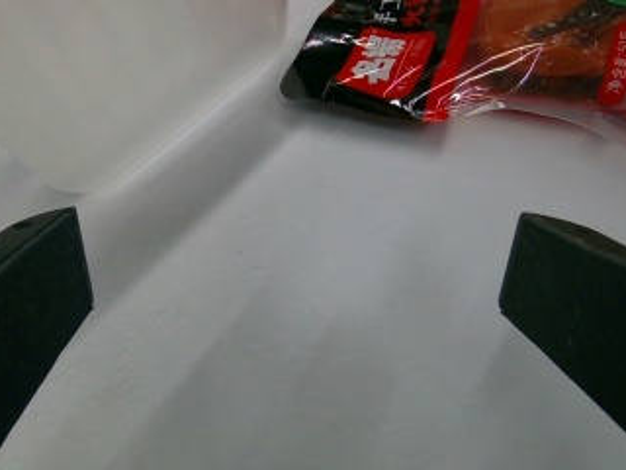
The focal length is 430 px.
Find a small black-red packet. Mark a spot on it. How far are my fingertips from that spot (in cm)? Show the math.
Where the fingertips would meet: at (304, 242), depth ~ 11.2 cm
Small black-red packet: at (376, 63), depth ~ 17.5 cm
Forward = object depth - fingertip depth = 17.5 - 11.2 = 6.3 cm
Right of the fingertips ~ 3.6 cm
Down from the fingertips ~ -7.3 cm
Total distance = sqrt(forward**2 + right**2 + down**2) = sqrt(6.3**2 + 3.6**2 + (-7.3)**2) = 10.3 cm
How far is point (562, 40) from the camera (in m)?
0.16
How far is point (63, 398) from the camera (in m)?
0.13
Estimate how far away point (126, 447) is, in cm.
12.4
